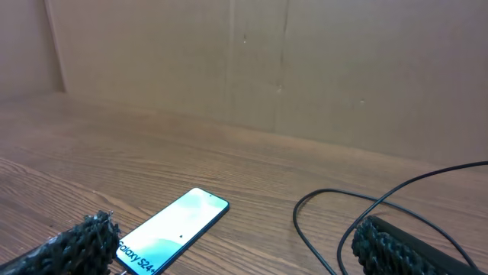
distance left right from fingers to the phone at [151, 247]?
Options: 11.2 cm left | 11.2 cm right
11.2 cm left
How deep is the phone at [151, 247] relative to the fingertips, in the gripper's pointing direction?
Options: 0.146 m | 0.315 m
0.146 m
